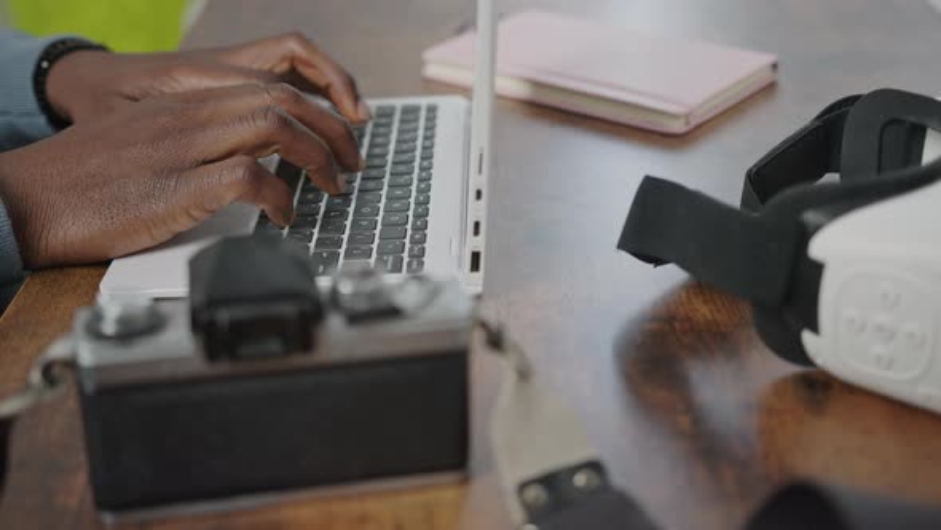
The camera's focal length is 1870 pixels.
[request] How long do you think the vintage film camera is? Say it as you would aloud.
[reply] fourteen centimetres
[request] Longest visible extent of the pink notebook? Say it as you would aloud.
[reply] twenty centimetres
